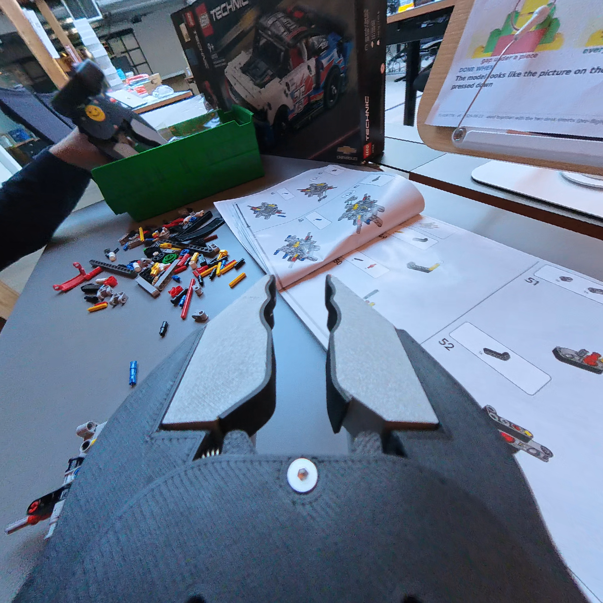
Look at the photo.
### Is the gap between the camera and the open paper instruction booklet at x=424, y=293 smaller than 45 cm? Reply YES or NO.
YES

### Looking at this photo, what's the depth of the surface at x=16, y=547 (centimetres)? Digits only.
15.6

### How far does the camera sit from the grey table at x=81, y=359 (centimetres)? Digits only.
25.9

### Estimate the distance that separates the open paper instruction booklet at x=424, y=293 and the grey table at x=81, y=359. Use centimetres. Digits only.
33.9

